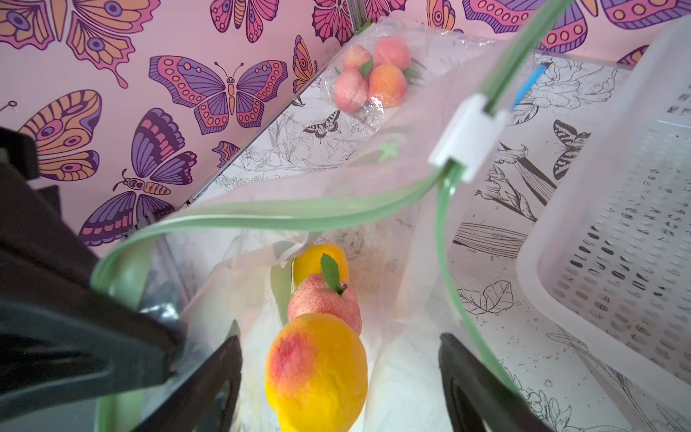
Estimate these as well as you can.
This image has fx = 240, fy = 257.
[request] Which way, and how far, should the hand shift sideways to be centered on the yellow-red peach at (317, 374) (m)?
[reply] 0.013 metres to the left.
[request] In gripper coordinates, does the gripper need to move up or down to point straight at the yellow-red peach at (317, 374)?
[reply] Down.
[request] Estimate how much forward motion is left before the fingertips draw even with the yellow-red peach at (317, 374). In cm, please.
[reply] 2.4 centimetres.
